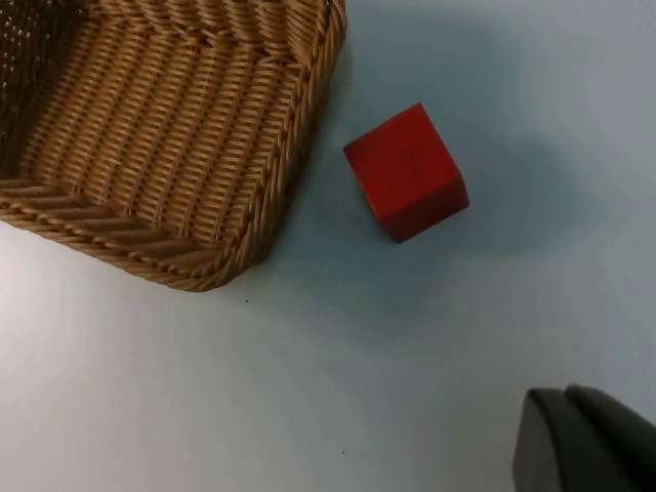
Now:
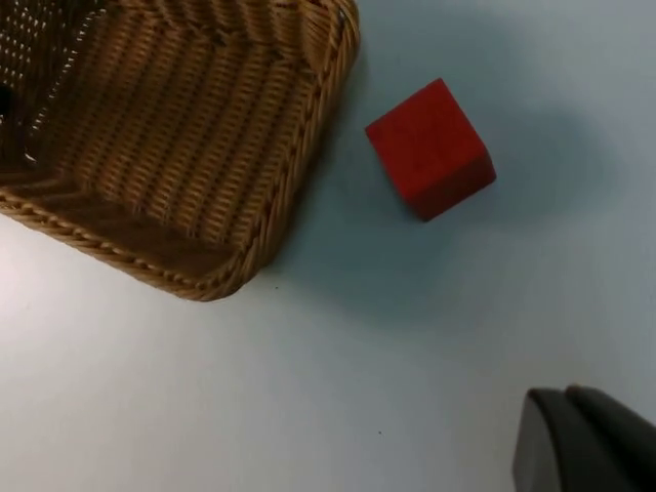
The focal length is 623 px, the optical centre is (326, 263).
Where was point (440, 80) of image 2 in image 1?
[419, 104]
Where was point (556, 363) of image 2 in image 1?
[520, 388]
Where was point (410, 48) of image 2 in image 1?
[393, 70]
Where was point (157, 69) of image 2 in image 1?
[143, 72]
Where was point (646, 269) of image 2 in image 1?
[611, 300]
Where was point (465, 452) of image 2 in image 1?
[428, 473]
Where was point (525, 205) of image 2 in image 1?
[497, 231]
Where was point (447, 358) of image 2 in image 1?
[414, 378]
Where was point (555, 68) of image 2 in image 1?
[532, 99]
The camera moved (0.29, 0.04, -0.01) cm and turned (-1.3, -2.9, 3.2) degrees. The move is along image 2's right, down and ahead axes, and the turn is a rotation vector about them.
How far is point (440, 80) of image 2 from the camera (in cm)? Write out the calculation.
Same point in image 1: (419, 104)
Lens distortion: small
Corrected for the turn = (419, 104) rotated by (1.3, 2.9, -3.2) degrees = (443, 82)
Parallax in x = 443 - 440 = 3 px, too small to triangulate
Depth ≈ 32.8 cm
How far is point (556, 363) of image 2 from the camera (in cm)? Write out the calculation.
Same point in image 1: (520, 388)
Lens distortion: small
Corrected for the turn = (520, 388) rotated by (1.3, 2.9, -3.2) degrees = (561, 363)
Parallax in x = 561 - 556 = 5 px, too small to triangulate
Depth ≈ 32.7 cm
